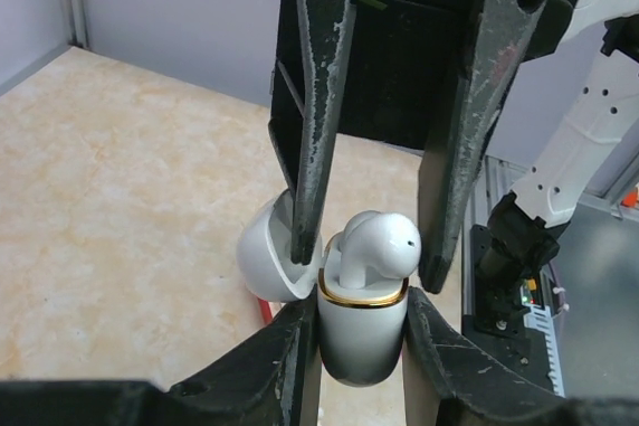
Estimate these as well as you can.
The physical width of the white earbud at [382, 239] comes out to 2 centimeters.
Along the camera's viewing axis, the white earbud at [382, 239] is 11 centimeters out.
